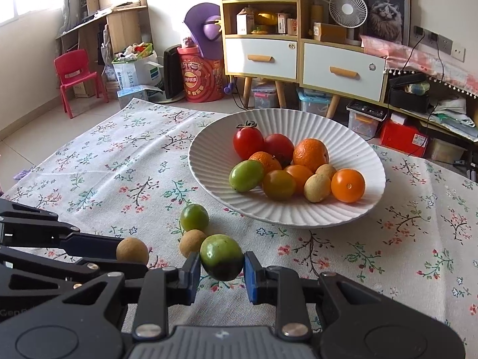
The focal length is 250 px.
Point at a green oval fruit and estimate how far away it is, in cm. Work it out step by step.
Pixel: (222, 256)
Endpoints: (221, 234), (221, 280)
Apparent size = 280 - 234 = 46 px
Actual size: about 2.7 cm
Distance from the camera = focal length * actual size / apparent size = 250 * 2.7 / 46 = 14.7 cm
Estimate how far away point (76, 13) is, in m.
1.564
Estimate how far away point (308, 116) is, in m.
0.309
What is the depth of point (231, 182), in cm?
22.5
